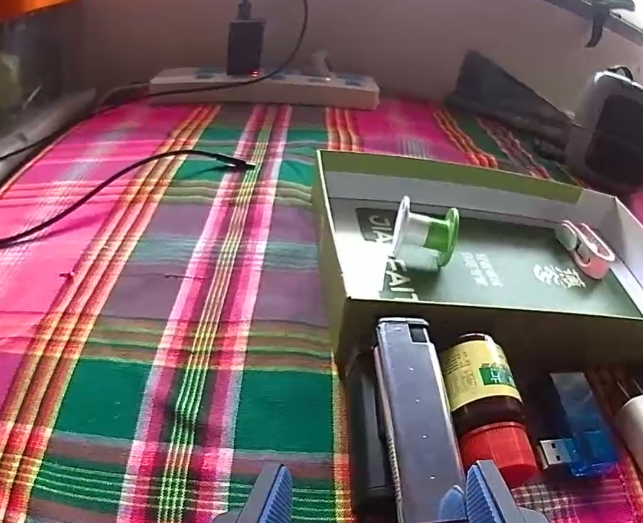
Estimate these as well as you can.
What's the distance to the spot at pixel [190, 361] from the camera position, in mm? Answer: I'd say 178 millimeters.
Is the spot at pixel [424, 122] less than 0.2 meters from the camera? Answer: no
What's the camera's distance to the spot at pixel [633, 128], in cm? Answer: The spot at pixel [633, 128] sits about 38.9 centimeters away.
